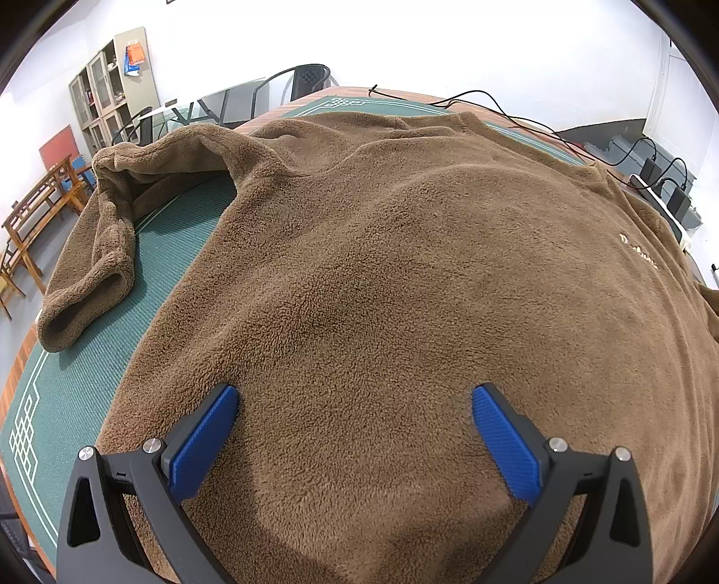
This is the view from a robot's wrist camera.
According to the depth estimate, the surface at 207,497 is 7.6 cm from the camera.
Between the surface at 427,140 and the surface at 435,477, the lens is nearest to the surface at 435,477.
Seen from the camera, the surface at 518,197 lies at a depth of 18.6 cm.
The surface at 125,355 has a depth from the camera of 12.3 cm.
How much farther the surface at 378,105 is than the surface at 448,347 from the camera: 27.7 cm.
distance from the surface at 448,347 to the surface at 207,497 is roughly 11.7 cm
